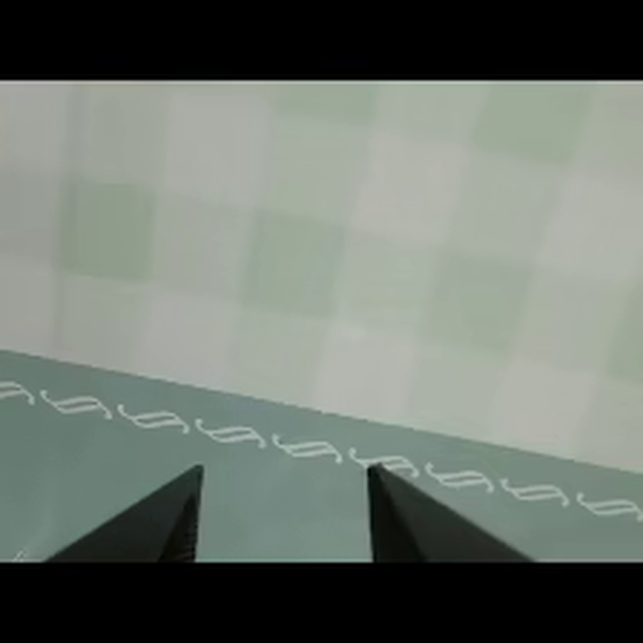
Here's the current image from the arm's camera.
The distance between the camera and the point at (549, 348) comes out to 0.280 m.
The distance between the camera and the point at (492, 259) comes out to 0.270 m.
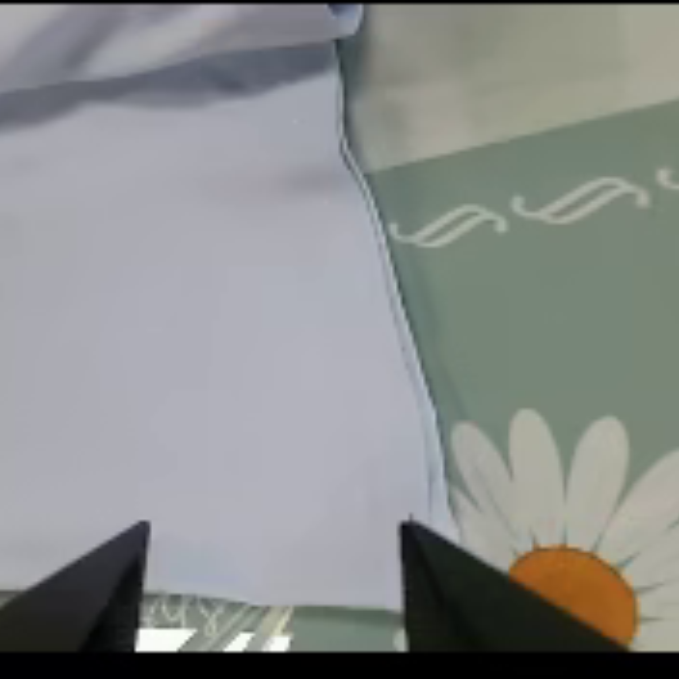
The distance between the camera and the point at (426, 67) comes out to 0.231 m.
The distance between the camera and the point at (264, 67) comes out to 0.249 m.
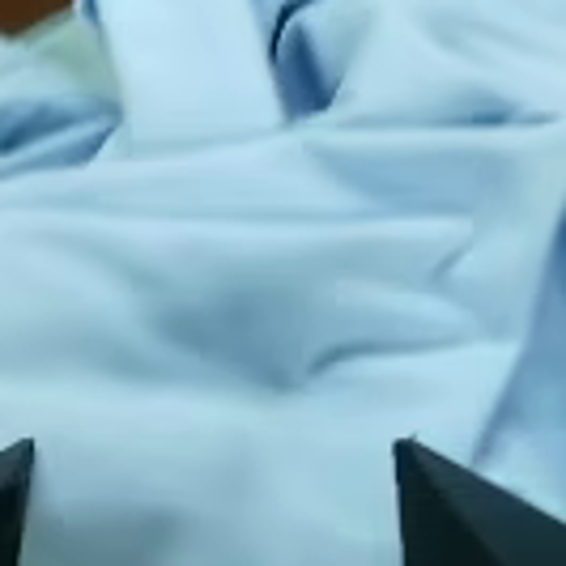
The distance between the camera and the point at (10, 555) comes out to 0.176 m.
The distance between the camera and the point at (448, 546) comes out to 0.170 m.
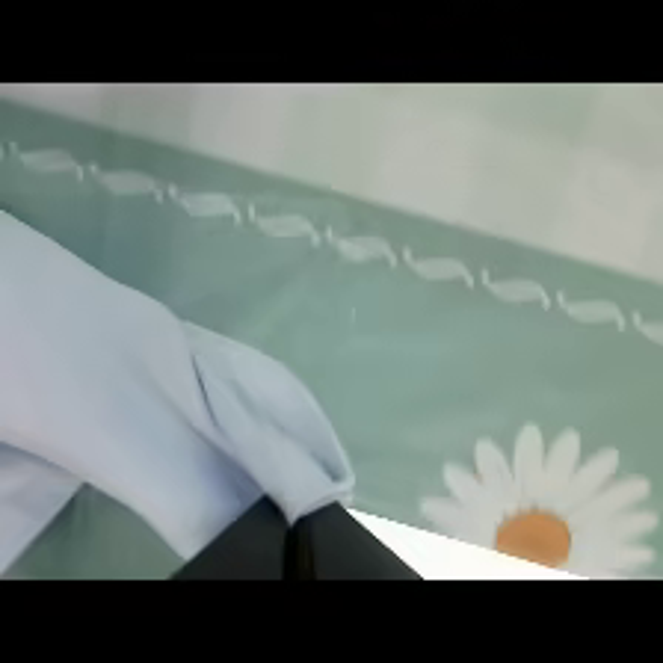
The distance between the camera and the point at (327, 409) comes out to 0.329 m.
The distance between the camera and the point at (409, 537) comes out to 0.350 m.
